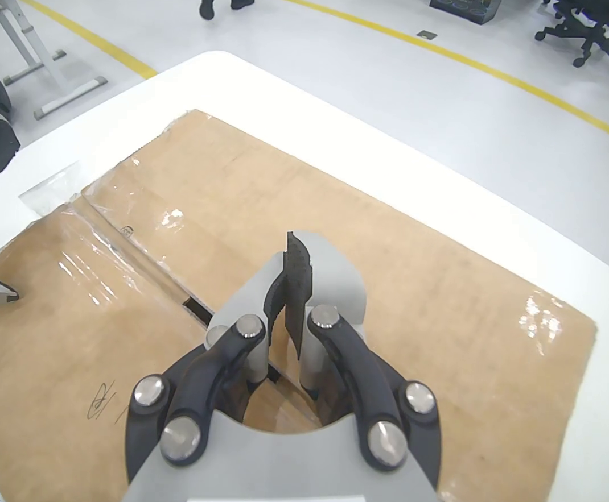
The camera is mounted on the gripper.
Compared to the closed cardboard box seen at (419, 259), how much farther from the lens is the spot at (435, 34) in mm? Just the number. 1705
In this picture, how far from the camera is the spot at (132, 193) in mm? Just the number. 182
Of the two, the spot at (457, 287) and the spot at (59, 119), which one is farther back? spot at (59, 119)
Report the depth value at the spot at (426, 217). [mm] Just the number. 371
